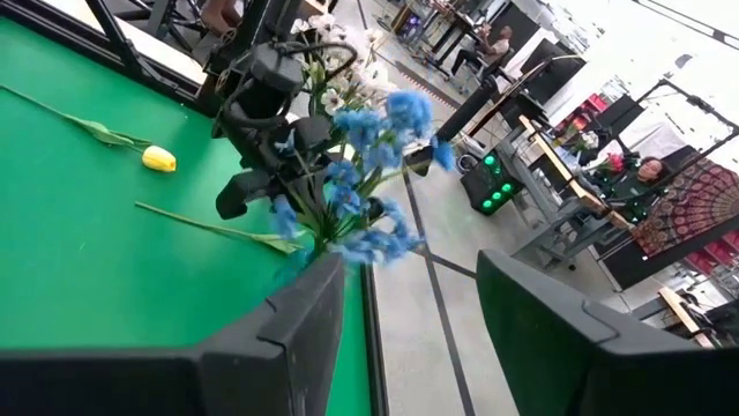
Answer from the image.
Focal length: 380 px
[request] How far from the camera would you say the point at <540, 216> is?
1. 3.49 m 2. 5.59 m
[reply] 1
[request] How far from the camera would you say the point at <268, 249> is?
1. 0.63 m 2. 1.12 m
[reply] 1
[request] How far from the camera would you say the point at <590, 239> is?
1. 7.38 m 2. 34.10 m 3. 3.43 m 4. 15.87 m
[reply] 3
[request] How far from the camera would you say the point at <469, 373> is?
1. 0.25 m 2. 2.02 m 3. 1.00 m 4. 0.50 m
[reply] 2
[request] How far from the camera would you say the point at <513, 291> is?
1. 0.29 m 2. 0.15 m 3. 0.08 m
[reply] 3
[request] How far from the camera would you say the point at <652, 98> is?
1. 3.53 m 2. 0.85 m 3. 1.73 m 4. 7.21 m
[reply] 1
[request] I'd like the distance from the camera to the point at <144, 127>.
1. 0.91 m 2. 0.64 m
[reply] 2
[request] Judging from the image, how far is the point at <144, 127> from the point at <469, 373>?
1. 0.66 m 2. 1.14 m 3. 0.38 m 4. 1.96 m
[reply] 4
